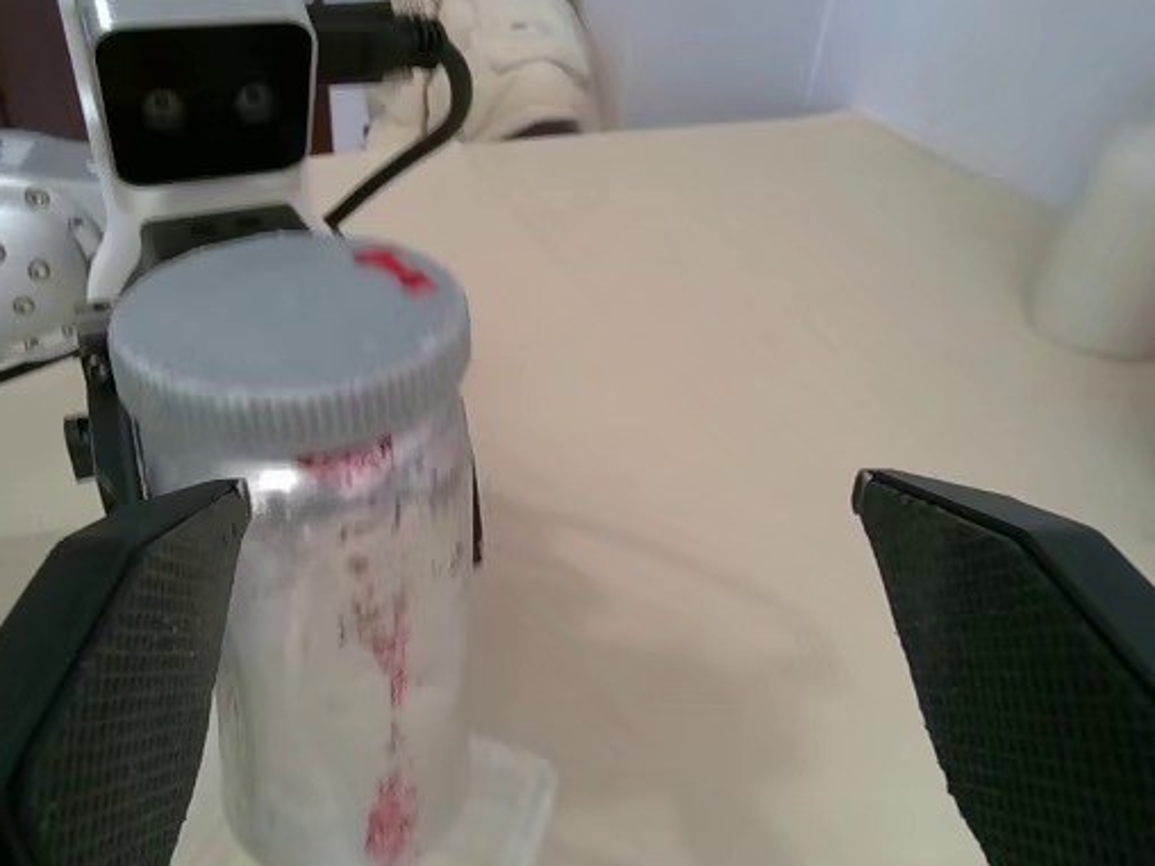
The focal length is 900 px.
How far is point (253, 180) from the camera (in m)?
0.195
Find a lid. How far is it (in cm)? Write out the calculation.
Position in the image: (276, 342)
Endpoints: (110, 344), (469, 344)
Apparent span = 469 - 110 = 359 px
Actual span ~ 5.0 cm
Depth = focal length * actual span / apparent span = 900 * 5.0 / 359 = 12.5 cm
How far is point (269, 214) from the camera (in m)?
0.202
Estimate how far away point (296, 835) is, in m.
0.152
